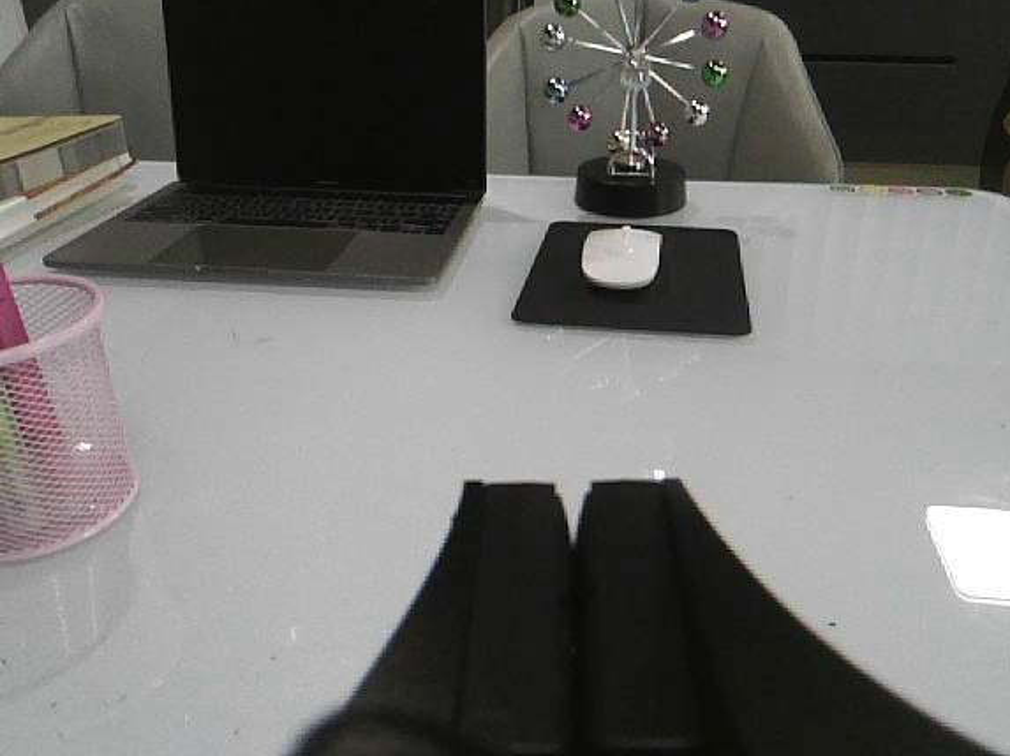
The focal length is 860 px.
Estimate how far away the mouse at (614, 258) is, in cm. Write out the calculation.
True size ≈ 5.9 cm
Edges: (580, 258), (660, 258)
Size in pixels = 660 − 580 = 80 px
Distance from the camera = focal length × true size / size in pixels = 860 × 5.9 / 80 = 63.4 cm
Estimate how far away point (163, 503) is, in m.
0.42
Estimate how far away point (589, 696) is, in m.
0.08
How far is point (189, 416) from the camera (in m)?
0.50
